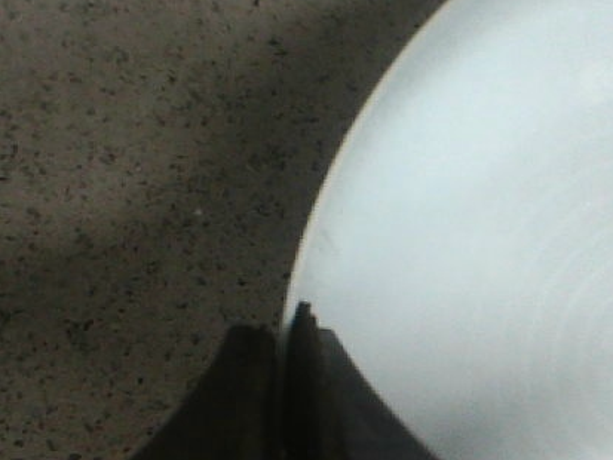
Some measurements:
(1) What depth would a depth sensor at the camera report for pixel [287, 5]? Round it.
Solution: 9 inches
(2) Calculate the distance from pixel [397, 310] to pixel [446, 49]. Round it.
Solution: 2 inches
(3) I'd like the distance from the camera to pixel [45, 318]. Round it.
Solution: 8 inches
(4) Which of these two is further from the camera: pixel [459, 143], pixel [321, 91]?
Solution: Pixel [321, 91]
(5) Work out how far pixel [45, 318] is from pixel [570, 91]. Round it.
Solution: 6 inches
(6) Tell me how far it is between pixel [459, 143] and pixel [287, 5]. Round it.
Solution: 4 inches
